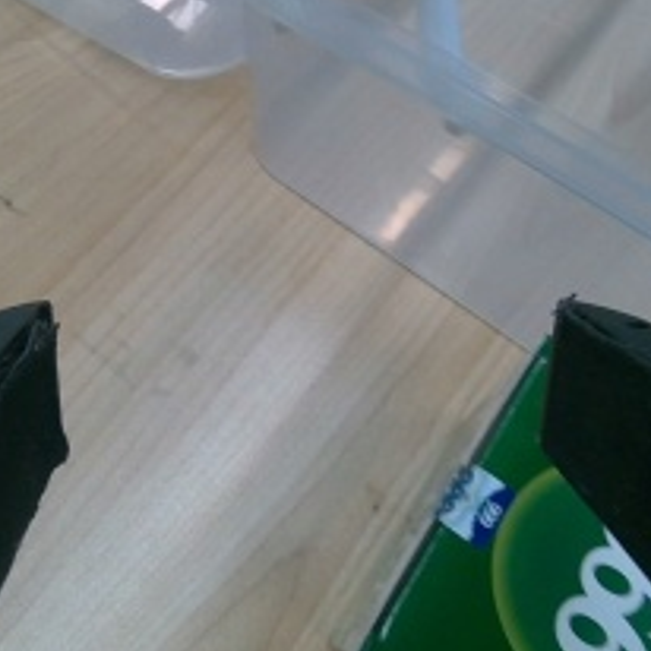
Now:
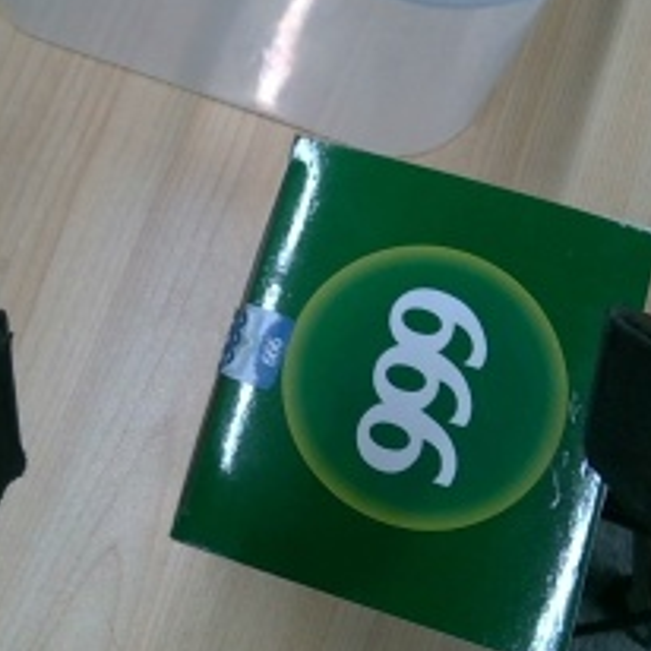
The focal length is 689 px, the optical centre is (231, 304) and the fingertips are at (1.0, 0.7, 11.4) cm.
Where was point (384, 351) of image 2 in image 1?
[594, 548]
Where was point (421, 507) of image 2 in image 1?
out of view
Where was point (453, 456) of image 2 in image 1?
out of view
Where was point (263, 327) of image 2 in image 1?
[486, 490]
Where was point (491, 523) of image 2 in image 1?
out of view
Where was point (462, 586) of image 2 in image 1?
out of view
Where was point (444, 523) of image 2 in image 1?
out of view
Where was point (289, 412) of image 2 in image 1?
[495, 576]
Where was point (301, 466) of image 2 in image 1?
[498, 630]
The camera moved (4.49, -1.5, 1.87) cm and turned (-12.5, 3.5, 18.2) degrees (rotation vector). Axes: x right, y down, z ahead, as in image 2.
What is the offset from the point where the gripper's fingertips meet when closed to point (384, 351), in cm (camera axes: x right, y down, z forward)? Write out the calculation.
Same point in image 1: (594, 548)
Lens distortion: small
With the camera's turn undone = (594, 548) rotated by (12.5, -3.5, -18.2) degrees = (562, 277)
Parallax in x = 562 - 384 = 178 px
Pixels from centre = 562 - 231 = 331 px
Depth = (focal length * move right - pixels from centre * move ahead) / parallax = (689 * 4.49 - 331 * 1.87) / 178 = (3093.61 - 618.97) / 178 = 2474.64 / 178 = 13.9 cm
Right of the camera = (x - centre x) * depth / focal length = (384 - 231) * 13.9 / 689 = 3.1 cm
Down from the camera = (y - centre y) * depth / focal length = (351 - 304) * 13.9 / 689 = 0.9 cm
From the fingertips = (right, down, depth) - fingertips = (3.1, 0.9, 13.9) - (1.0, 0.7, 11.4) = (2.1, 0.2, 2.5) cm
Between the fingers? no
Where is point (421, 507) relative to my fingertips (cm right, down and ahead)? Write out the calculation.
Same point in image 1: out of view, so can't triangulate
Depth ~ 13.0 cm
Right of the camera = (x - centre x) * depth / focal length = (421 - 231) * 13.0 / 689 = 3.6 cm
Down from the camera = (y - centre y) * depth / focal length = (507 - 304) * 13.0 / 689 = 3.8 cm
From the fingertips = (right, down, depth) - fingertips = (3.6, 3.8, 13.0) - (1.0, 0.7, 11.4) = (2.6, 3.1, 1.6) cm
Between the fingers? no
